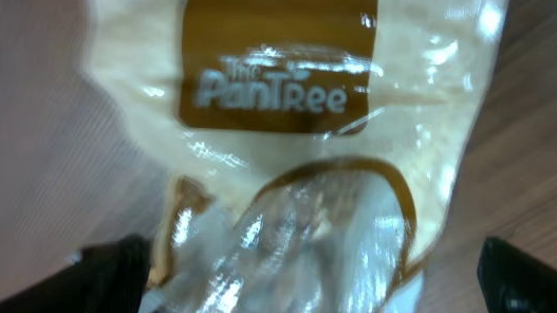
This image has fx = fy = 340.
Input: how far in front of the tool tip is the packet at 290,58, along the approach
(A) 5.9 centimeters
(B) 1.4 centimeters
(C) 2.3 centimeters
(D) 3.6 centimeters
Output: (A)
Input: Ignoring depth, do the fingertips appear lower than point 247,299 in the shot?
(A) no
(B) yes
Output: (A)
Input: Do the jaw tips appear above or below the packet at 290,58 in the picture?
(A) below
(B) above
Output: (A)
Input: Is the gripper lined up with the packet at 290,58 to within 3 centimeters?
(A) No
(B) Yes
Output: (A)
